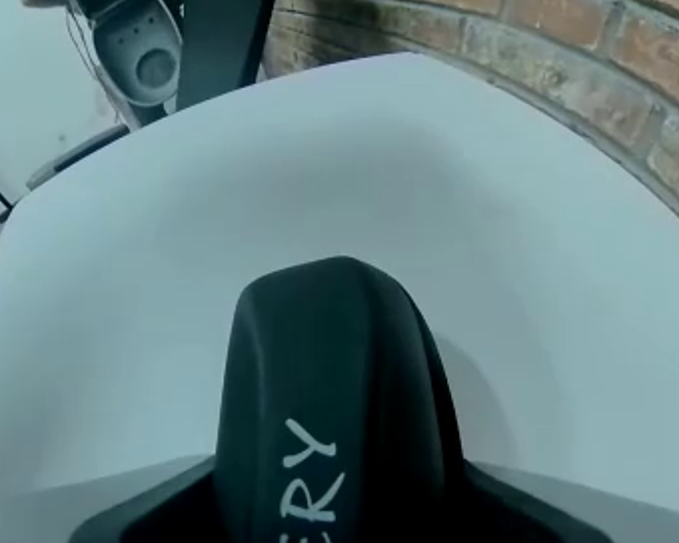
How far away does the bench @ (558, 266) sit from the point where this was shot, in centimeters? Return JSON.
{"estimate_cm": 15.6}

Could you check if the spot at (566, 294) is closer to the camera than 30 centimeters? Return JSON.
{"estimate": true}

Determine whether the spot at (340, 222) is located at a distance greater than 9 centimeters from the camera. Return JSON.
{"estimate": true}

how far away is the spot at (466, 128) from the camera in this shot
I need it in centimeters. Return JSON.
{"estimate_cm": 25.1}

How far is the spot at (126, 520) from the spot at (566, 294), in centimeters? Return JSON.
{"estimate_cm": 21.9}

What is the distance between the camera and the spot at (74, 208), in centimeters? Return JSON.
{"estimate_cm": 24.0}

